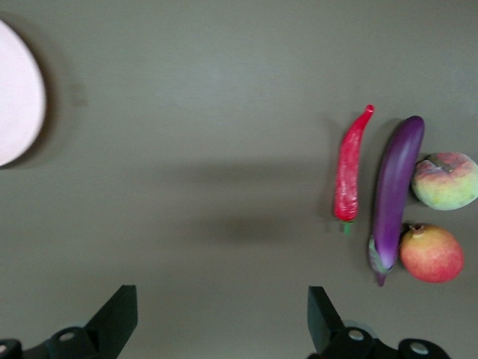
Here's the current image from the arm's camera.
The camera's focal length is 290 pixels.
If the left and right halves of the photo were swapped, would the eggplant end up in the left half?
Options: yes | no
yes
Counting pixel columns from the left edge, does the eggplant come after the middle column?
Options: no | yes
yes
